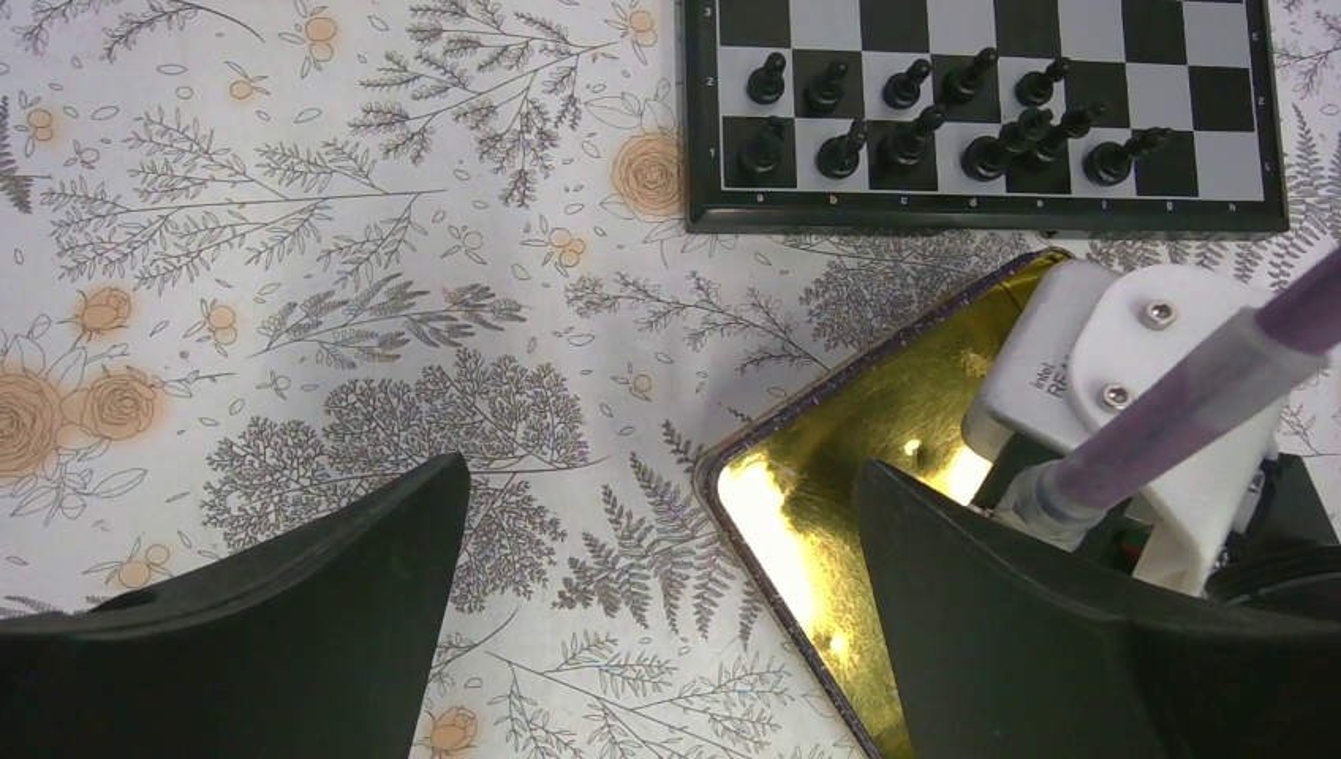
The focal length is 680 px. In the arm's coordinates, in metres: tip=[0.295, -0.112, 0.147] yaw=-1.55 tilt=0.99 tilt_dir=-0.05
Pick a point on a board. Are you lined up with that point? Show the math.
Board: pixel (1171, 59)
Where the gripper would land if lowered straight down: (632, 467)
Gap right in the picture: about 0.247 m
Gap up in the picture: about 0.190 m
Picture right, in the arm's axes = (cos(yaw), sin(yaw)) = (cos(-1.55), sin(-1.55)) = (0.021, -1.000)
Picture up, in the arm's axes = (-sin(yaw), cos(yaw)) = (1.000, 0.021)
Move = gap right * picture right + gap up * picture up = 0.247 * (0.021, -1.000) + 0.190 * (1.000, 0.021) = (0.195, -0.243) m
Goal = tip + move = (0.295, -0.112) + (0.195, -0.243) = (0.490, -0.355) m
Distance to move = sqrt(0.195^2 + (-0.243)^2) = 0.312 m
Lined up (within 0.02 m)? 0.312 >= 0.02, so no
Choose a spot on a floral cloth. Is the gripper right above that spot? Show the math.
Floral cloth: pixel (356, 264)
Where the gripper would land if lowered straight down: (632, 467)
Gap right in the picture: about -0.117 m
Gap up in the picture: about 0.083 m
Picture right, in the arm's axes = (cos(yaw), sin(yaw)) = (cos(-1.55), sin(-1.55)) = (0.021, -1.000)
Picture up, in the arm's axes = (-sin(yaw), cos(yaw)) = (1.000, 0.021)
Move = gap right * picture right + gap up * picture up = -0.117 * (0.021, -1.000) + 0.083 * (1.000, 0.021) = (0.081, 0.119) m
Goal = tip + move = (0.295, -0.112) + (0.081, 0.119) = (0.376, 0.007) m
Distance to move = sqrt(0.081^2 + 0.119^2) = 0.144 m
Lined up (within 0.02 m)? 0.144 >= 0.02, so no
